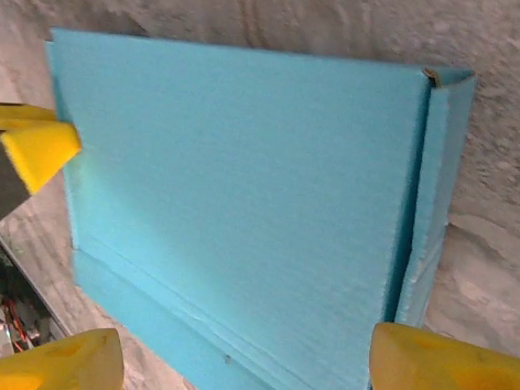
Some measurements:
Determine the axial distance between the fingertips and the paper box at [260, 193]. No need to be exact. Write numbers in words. six centimetres
